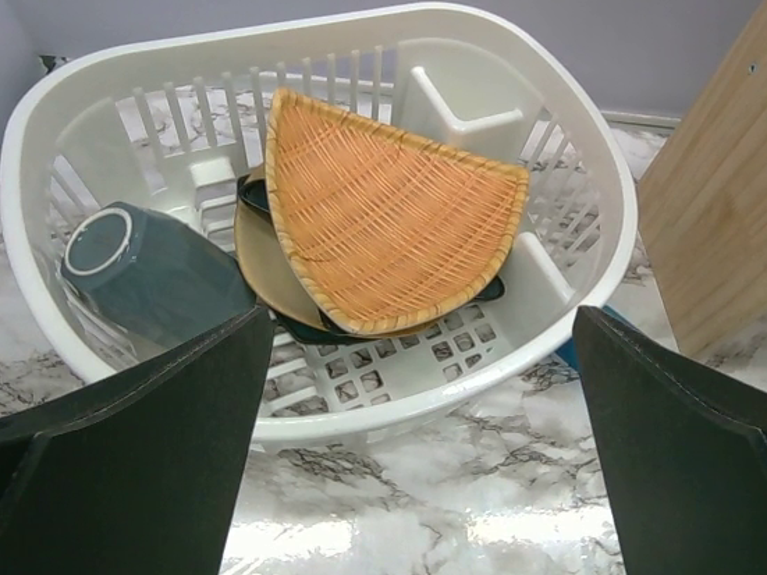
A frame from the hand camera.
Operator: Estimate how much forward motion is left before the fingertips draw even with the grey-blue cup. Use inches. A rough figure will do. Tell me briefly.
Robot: 5 inches more.
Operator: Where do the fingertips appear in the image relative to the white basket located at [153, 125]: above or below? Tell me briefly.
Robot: In the image, the fingertips are below the white basket located at [153, 125].
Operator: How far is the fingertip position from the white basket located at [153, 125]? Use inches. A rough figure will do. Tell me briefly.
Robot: 15 inches away.
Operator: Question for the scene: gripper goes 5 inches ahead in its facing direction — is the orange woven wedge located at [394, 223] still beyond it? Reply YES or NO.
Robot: YES.
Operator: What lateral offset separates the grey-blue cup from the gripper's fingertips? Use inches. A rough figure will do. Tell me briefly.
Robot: Roughly 7 inches left for the grey-blue cup.
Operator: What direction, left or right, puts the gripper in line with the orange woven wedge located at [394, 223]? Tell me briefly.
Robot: Left, that's it.
